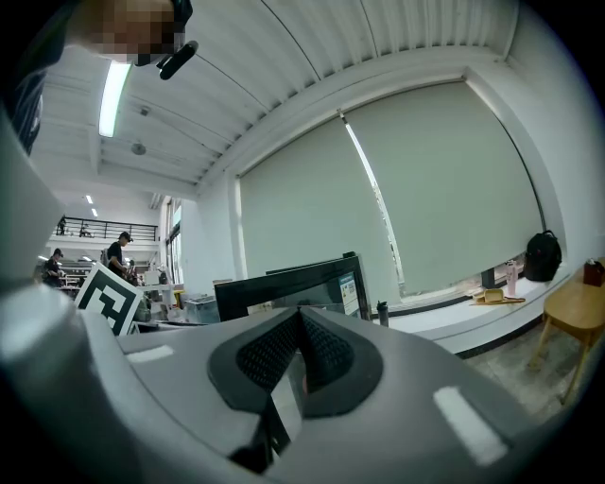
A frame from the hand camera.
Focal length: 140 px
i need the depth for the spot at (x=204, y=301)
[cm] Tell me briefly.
The camera sees the spot at (x=204, y=301) at a depth of 149.7 cm.
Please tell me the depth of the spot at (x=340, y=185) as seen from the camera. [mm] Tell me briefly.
In this image, the depth of the spot at (x=340, y=185) is roughly 1245 mm.
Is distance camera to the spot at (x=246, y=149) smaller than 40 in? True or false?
False.
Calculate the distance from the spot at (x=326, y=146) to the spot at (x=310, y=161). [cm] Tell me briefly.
The estimated distance from the spot at (x=310, y=161) to the spot at (x=326, y=146) is 22.3 cm.
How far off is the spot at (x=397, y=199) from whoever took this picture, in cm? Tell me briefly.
The z-distance from the camera to the spot at (x=397, y=199) is 99.5 cm.
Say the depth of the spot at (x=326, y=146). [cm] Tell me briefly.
Seen from the camera, the spot at (x=326, y=146) lies at a depth of 131.5 cm.
